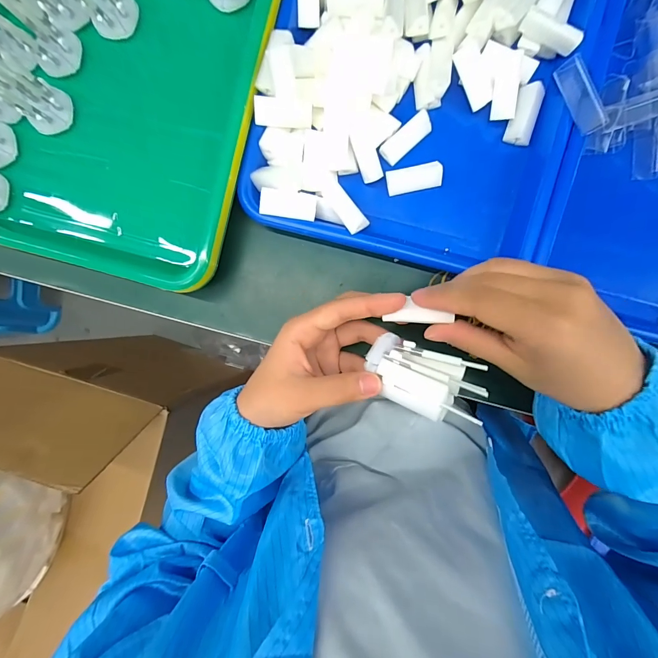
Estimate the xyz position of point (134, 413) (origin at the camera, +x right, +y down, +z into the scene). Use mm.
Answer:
(-277, 121, 510)

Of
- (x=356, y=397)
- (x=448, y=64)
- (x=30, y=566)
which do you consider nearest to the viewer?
(x=356, y=397)

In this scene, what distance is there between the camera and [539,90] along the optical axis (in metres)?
0.294

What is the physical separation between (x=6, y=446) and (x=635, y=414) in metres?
0.605

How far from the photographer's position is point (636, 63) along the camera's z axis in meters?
0.289

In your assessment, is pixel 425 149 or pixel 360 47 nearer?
pixel 360 47

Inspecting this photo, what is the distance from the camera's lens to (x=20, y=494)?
47.5 cm

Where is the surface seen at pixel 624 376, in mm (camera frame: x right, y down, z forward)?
(169, 27, 204)

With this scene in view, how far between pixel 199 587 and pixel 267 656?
0.091 m

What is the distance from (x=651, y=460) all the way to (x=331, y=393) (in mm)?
190

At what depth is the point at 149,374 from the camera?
0.703 m

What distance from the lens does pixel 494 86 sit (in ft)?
0.949

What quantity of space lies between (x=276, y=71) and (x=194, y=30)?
106 millimetres

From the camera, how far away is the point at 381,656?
18.5cm

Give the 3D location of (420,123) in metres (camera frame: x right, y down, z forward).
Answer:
(0.077, -0.174, 0.302)

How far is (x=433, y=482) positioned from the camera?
328mm

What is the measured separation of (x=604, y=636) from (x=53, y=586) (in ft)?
2.519

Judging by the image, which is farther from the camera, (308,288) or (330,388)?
(308,288)

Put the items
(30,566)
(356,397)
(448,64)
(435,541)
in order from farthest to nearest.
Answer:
(30,566) > (448,64) > (435,541) > (356,397)

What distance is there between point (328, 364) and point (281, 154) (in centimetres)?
18.2

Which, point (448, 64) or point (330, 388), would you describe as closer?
point (330, 388)

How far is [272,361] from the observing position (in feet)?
0.830

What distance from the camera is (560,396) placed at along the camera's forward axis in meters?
0.216
